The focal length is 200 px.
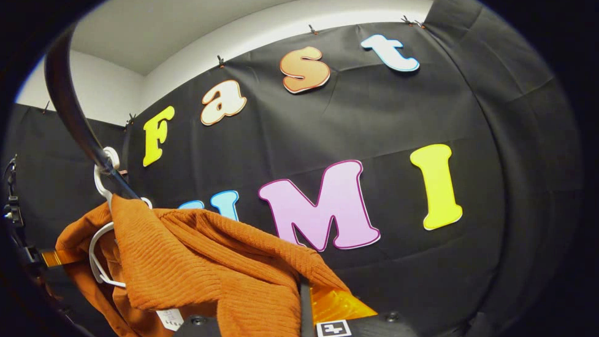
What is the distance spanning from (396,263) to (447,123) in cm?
55.2

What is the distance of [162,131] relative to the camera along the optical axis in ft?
2.686

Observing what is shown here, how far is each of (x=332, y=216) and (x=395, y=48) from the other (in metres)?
0.845

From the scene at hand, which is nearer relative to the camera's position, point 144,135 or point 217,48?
point 144,135

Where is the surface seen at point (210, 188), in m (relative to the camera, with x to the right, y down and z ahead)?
(-0.337, 0.084, 0.689)

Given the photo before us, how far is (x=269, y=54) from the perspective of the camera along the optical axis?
30.36 inches

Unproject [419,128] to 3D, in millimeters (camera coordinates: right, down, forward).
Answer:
(398, -155, 552)

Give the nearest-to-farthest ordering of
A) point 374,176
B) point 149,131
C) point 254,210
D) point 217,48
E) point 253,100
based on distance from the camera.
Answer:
1. point 374,176
2. point 254,210
3. point 253,100
4. point 149,131
5. point 217,48

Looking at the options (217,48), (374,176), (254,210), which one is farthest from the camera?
(217,48)

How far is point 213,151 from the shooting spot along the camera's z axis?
719mm

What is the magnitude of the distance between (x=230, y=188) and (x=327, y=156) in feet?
1.185

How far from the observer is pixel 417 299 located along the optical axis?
16.73 inches

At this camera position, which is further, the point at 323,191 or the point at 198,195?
the point at 198,195

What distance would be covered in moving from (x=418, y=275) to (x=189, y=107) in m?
1.219

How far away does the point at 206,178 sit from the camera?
2.304 feet

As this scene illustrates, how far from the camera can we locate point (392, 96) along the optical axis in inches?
23.70

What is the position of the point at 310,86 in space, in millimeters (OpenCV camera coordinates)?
(44, -350, 684)

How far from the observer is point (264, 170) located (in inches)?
25.62

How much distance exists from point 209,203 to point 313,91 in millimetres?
611

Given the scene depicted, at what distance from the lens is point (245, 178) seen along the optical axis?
26.08 inches

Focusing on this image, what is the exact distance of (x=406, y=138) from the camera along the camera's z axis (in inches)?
21.82

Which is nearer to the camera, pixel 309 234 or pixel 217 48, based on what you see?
pixel 309 234

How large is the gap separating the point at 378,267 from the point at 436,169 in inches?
15.11
